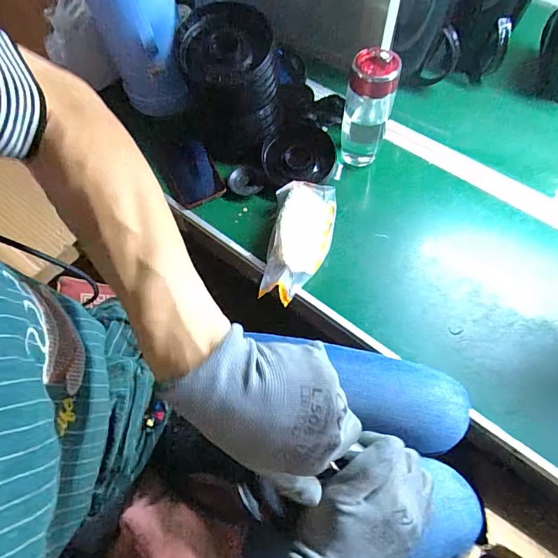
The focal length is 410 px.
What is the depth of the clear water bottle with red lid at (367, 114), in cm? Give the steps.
Edges: (380, 47), (356, 167)
Real size: about 19.1 cm
Size in pixels = sqrt((380 - 356)^2 + (167 - 47)^2) = 122 px
Depth = focal length * real size / size in pixels = 410 * 19.1 / 122 = 64.2 cm
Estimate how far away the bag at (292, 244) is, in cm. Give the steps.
Edges: (307, 182), (285, 306)
Real size: about 19.0 cm
Size in pixels = sqrt((307 - 285)^2 + (306 - 182)^2) = 126 px
Depth = focal length * real size / size in pixels = 410 * 19.0 / 126 = 61.8 cm
